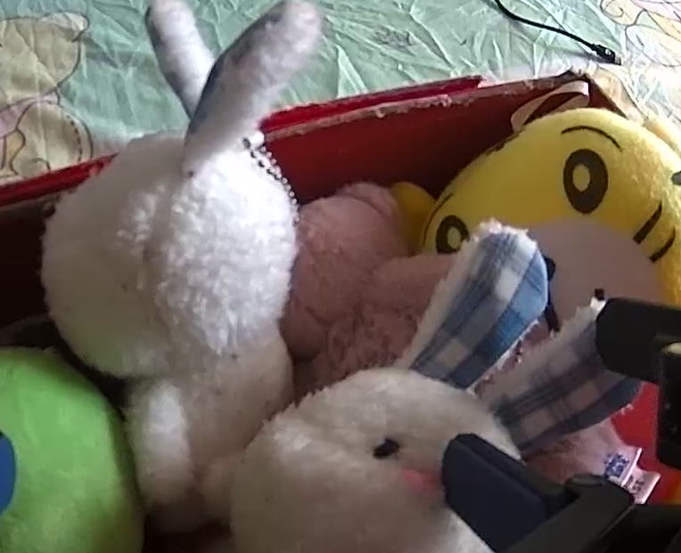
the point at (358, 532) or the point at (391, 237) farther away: The point at (391, 237).
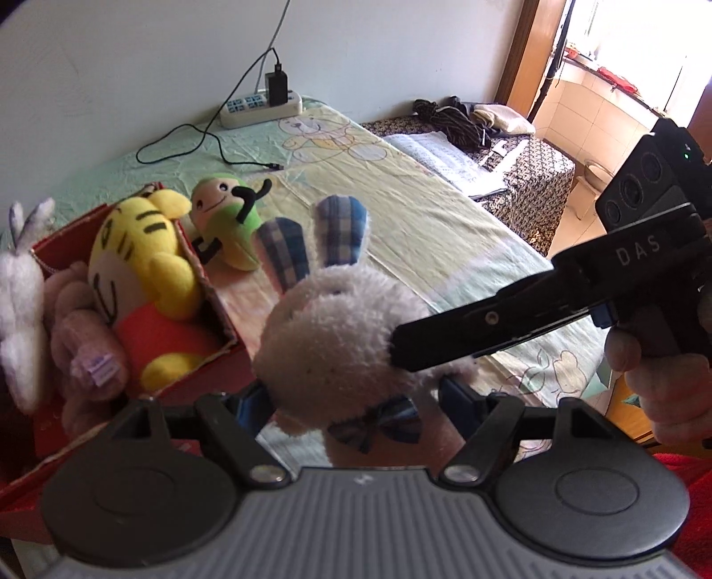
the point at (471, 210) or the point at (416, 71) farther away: The point at (416, 71).
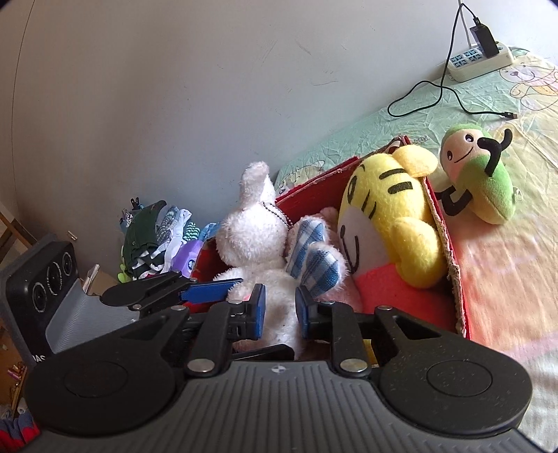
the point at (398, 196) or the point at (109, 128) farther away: The point at (109, 128).
